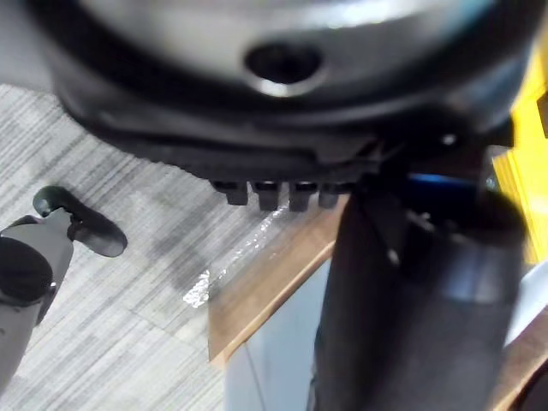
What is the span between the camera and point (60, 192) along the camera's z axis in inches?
20.11

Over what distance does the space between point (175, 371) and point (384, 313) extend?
1004 millimetres

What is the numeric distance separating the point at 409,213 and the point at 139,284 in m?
0.778

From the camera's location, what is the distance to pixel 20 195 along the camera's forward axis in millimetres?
530

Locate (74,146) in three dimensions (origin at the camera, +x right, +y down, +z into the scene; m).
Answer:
(-0.437, -0.152, 0.528)

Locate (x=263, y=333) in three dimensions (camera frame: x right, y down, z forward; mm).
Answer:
(-43, 220, 498)

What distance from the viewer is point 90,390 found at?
763 millimetres

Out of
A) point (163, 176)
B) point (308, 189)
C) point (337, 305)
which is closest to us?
point (337, 305)

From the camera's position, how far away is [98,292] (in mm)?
657

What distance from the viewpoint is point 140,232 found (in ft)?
2.072

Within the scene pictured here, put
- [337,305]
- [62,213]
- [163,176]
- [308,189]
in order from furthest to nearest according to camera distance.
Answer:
[163,176] > [62,213] > [308,189] > [337,305]

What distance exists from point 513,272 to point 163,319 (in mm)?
859

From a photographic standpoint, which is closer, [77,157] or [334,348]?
[334,348]

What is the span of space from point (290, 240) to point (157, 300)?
1.396 feet

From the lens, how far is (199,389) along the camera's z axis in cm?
92.6

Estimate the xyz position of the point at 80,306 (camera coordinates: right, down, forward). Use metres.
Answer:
(-0.526, 0.220, 0.655)

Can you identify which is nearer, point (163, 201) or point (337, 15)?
point (337, 15)

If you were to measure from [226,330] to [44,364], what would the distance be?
0.552m

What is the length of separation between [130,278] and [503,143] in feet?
2.564

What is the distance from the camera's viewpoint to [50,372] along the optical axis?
69.8cm

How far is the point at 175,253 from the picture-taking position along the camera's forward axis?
682 mm

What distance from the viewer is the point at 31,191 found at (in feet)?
1.750
